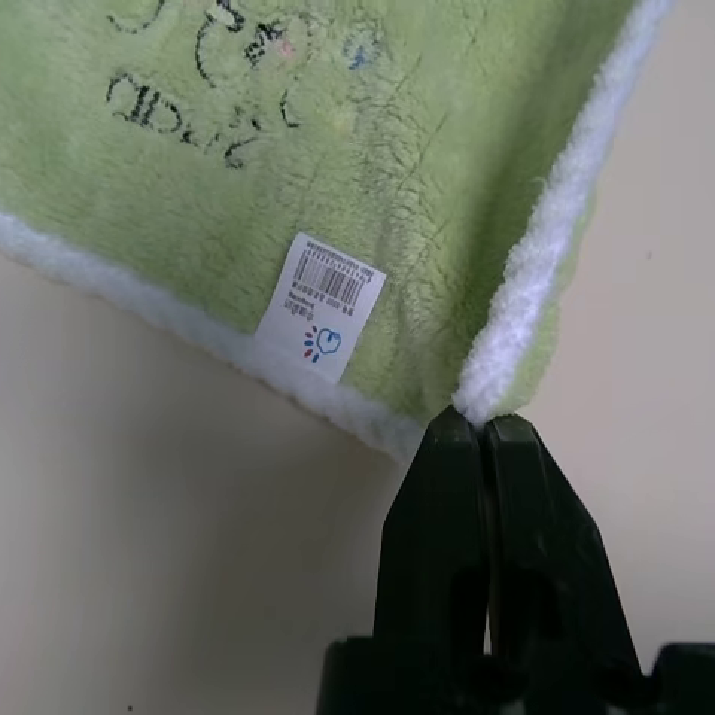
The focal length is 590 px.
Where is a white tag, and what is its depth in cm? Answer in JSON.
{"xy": [322, 303], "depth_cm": 15.3}
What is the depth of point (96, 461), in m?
0.16
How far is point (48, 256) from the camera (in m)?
0.16
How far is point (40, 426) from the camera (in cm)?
16.0
